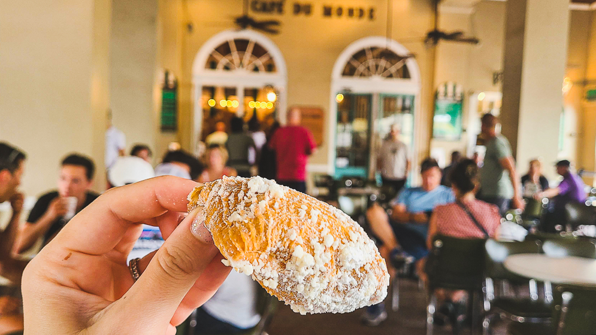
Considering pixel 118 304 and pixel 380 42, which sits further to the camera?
pixel 380 42

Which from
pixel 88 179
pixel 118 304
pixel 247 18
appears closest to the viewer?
pixel 118 304

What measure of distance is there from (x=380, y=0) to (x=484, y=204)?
7.97 m

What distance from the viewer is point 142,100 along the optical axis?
7330 mm

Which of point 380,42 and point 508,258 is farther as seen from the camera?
point 380,42

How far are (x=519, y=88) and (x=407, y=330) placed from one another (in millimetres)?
5011

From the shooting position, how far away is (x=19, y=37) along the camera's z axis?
3.94 meters

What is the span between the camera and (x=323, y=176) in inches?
372

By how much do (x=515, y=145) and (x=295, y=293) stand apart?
24.8 ft

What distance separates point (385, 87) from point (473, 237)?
298 inches

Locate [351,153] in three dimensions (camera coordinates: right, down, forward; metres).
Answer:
(1.32, -0.34, 10.70)

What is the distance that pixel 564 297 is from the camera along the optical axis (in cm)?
233

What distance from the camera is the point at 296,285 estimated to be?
0.56 meters

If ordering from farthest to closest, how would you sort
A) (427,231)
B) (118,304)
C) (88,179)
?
(427,231) > (88,179) > (118,304)

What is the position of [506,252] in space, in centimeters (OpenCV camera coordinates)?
(164, 67, 343)

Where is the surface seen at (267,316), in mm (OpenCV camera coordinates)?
(-188, 919, 2643)

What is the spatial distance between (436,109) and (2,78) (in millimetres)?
9123

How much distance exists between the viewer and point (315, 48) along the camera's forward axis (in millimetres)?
10253

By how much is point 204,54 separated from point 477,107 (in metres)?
6.78

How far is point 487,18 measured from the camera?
35.7ft

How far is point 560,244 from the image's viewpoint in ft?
12.1

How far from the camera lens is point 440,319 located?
13.3 feet

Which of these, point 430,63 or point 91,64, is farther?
point 430,63
